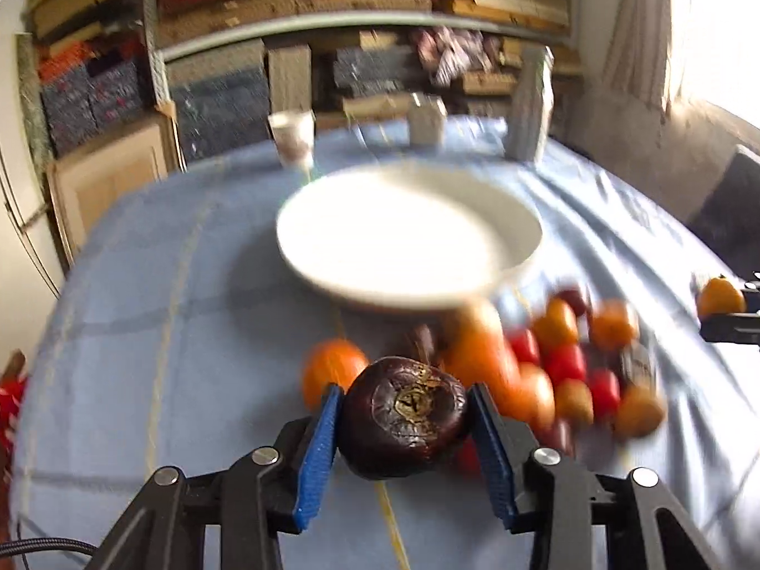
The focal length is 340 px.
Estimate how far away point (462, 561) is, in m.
0.14
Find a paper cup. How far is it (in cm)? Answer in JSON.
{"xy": [291, 126], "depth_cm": 44.4}
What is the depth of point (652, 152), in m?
1.14
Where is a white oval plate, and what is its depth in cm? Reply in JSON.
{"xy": [396, 236], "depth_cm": 34.1}
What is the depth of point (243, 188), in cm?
45.2
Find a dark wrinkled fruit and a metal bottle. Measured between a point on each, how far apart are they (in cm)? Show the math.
Dark wrinkled fruit: pixel (402, 421), depth ≈ 10.1 cm
Metal bottle: pixel (534, 96), depth ≈ 44.6 cm
Offset in the image plane ≈ 43.2 cm
Depth offset = 44.6 - 10.1 = 34.5 cm
Straight-line distance = √(offset in the image plane² + depth offset²) = √(43.2² + 34.5²) = 55.3 cm
